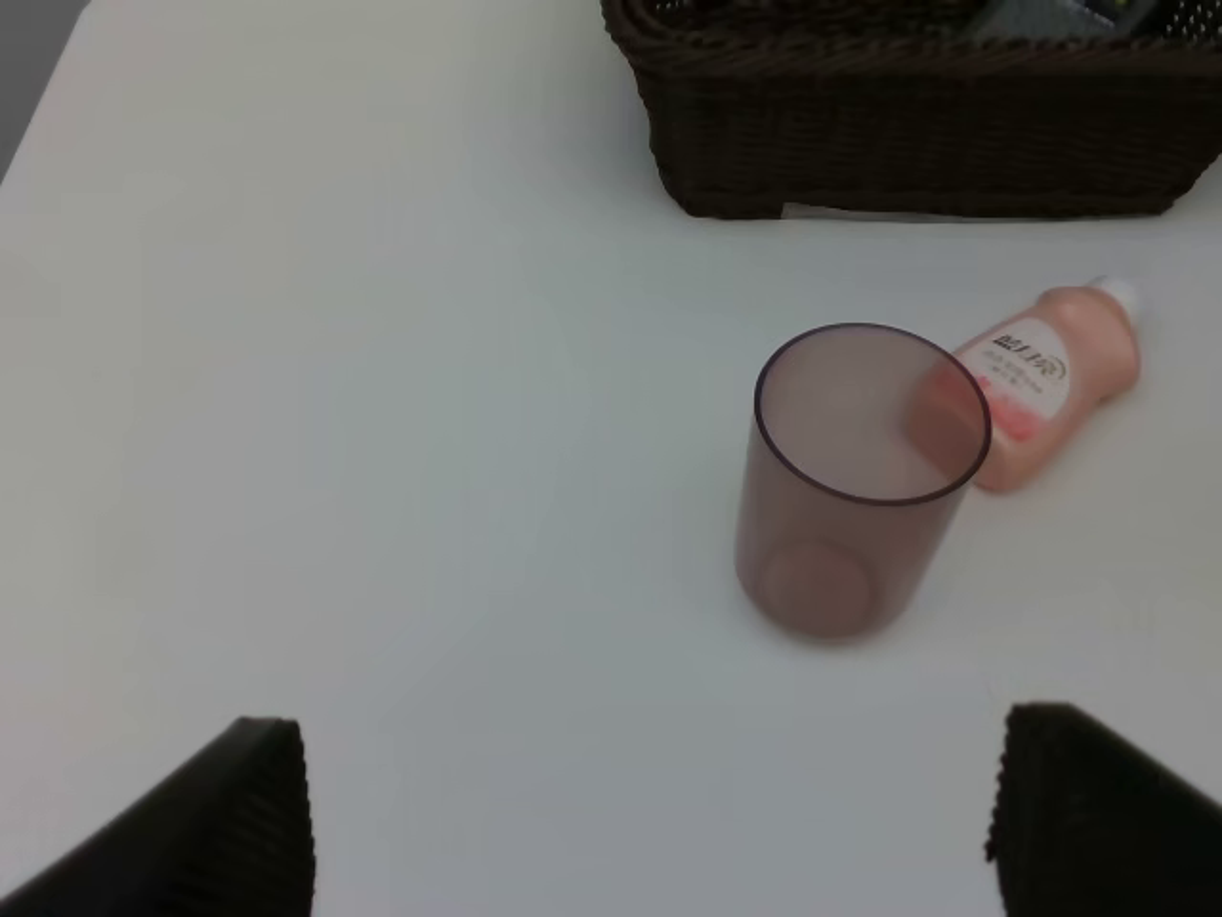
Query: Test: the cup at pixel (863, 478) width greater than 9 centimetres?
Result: no
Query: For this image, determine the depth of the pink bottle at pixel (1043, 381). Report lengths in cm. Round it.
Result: 42 centimetres
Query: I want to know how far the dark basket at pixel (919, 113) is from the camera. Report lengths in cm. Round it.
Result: 47 centimetres
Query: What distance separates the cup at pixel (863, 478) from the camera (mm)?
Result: 383 millimetres
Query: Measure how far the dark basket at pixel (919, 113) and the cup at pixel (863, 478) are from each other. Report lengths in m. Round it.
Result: 0.17 metres
